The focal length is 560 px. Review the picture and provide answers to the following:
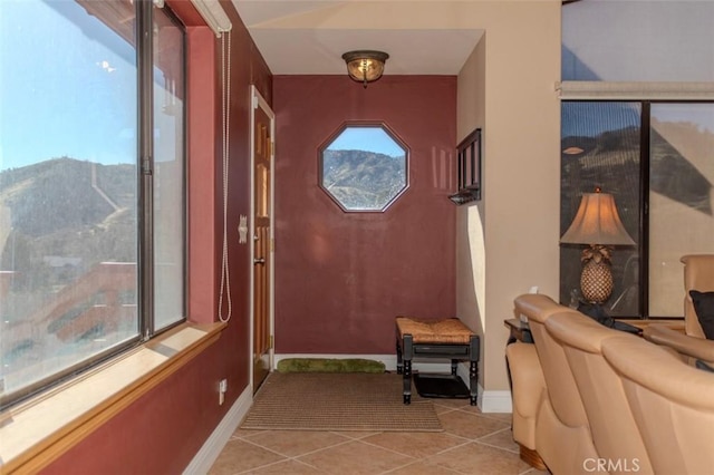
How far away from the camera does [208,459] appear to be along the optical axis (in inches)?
110

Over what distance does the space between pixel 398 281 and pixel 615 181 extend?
1886 millimetres

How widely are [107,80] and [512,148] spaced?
8.62 ft

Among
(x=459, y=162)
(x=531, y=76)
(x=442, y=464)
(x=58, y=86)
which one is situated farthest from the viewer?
(x=459, y=162)

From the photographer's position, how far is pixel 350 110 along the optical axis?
4832mm

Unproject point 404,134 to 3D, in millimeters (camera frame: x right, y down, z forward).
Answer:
(409, -890, 4832)

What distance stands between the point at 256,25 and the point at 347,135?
139cm

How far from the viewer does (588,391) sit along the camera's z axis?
174 cm

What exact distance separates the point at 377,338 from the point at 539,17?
2.80 metres

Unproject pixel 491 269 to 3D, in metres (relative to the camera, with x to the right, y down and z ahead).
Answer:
(0.90, 0.21, 3.76)

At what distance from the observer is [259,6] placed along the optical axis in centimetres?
342

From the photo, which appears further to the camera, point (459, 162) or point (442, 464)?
point (459, 162)

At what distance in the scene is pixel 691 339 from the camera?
2805 millimetres

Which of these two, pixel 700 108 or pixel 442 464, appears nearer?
pixel 442 464

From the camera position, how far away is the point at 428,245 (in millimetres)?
4848

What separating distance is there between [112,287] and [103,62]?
2.58 feet

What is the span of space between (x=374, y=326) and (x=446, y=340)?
43.0 inches

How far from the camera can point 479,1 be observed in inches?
147

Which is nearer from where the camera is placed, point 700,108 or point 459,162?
point 700,108

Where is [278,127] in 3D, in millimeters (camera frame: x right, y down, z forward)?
(-678, -948, 4832)

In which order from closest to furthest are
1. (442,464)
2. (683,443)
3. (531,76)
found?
(683,443) < (442,464) < (531,76)

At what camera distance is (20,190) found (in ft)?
4.88

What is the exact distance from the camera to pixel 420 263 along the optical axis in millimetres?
4852
